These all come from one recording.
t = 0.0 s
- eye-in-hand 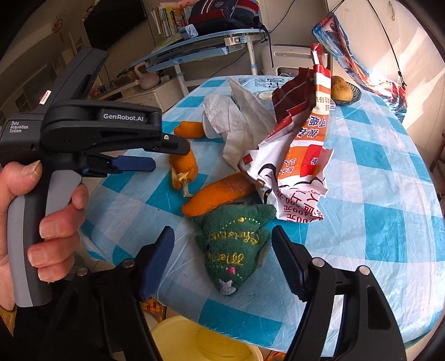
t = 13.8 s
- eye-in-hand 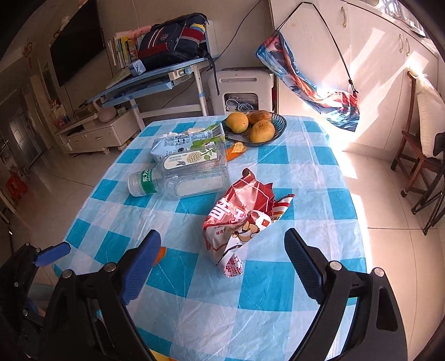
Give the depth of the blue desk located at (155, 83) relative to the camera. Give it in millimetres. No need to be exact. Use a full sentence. Measured from the camera, the blue desk located at (155, 83) is 699 mm away.
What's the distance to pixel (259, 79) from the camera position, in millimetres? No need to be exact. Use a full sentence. The camera is separated from pixel (259, 79) by 754 mm.
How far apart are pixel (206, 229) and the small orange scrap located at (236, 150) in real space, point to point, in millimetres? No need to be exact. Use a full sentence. The actual distance between pixel (206, 229) and the small orange scrap located at (236, 150) is close to 174 mm.
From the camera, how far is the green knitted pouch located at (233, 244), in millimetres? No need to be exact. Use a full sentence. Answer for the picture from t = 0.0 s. The camera depth at the green knitted pouch located at (233, 244) is 104 mm.
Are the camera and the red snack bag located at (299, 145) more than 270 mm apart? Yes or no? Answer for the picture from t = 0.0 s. no
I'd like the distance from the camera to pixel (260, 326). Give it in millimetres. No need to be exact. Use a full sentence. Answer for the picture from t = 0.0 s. Pixel (260, 326) appears at a camera distance of 83 mm.
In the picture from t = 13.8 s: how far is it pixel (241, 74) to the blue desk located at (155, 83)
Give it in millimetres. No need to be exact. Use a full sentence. Taking depth into account, pixel (241, 74) and the blue desk located at (155, 83) are 446 mm apart.
